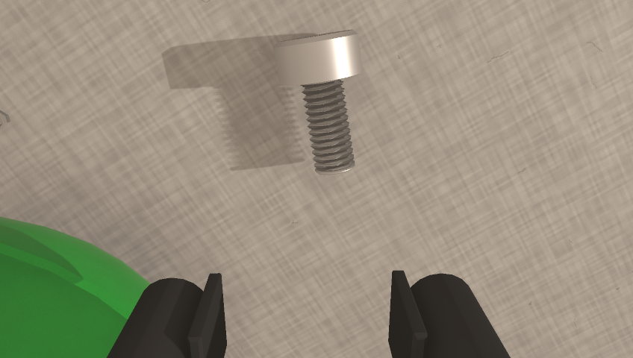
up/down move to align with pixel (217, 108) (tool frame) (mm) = up by 15
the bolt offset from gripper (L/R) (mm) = right by 6
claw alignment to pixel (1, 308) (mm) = left by 132, down by 70
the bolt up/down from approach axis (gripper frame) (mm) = up by 23
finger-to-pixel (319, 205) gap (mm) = 116
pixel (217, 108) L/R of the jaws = left
